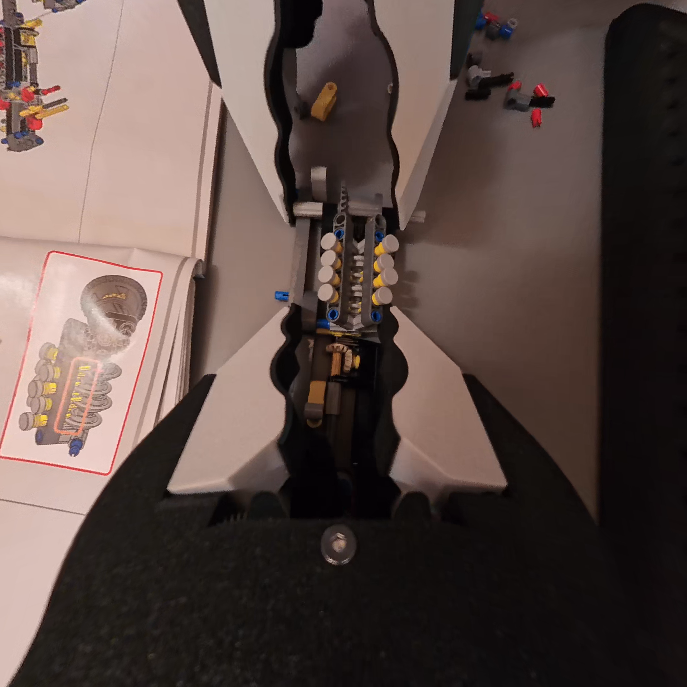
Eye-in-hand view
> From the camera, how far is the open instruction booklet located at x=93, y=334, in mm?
139mm
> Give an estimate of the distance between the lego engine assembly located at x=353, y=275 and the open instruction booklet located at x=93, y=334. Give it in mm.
129mm
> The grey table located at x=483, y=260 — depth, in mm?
177mm
